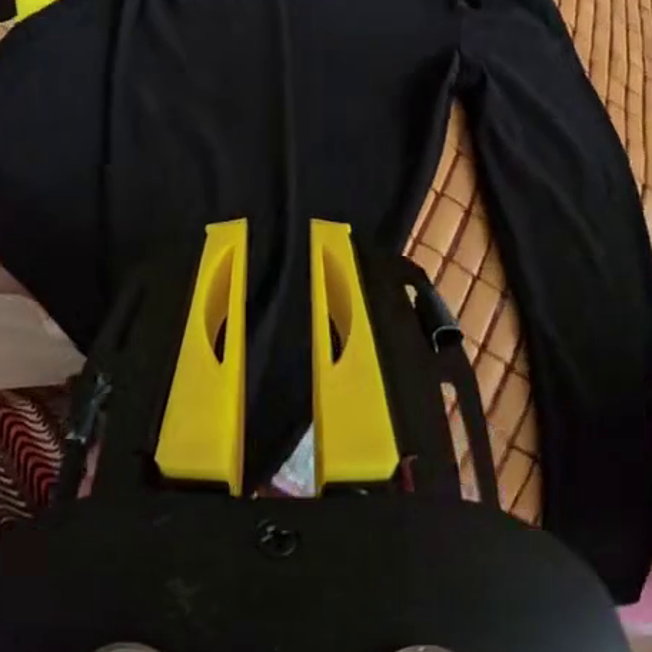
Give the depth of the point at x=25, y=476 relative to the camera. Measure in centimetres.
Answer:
About 40.7 centimeters.
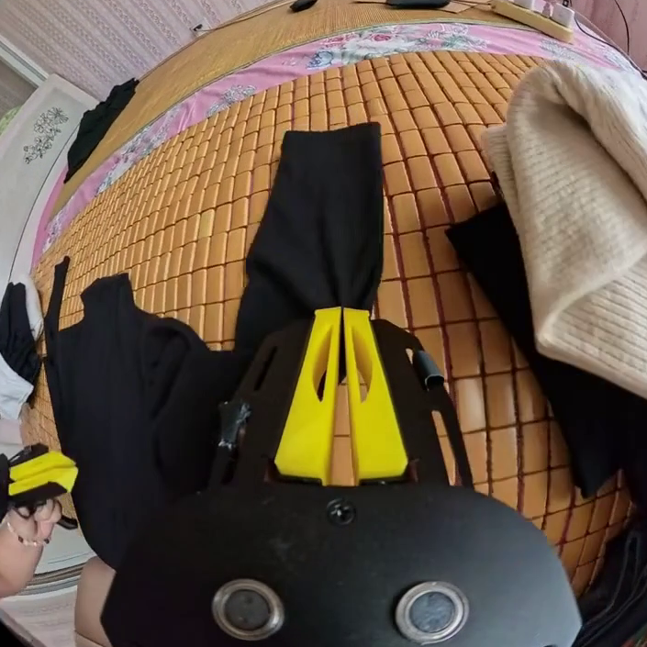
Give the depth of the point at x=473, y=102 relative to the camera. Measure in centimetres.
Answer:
About 20.4 centimeters.
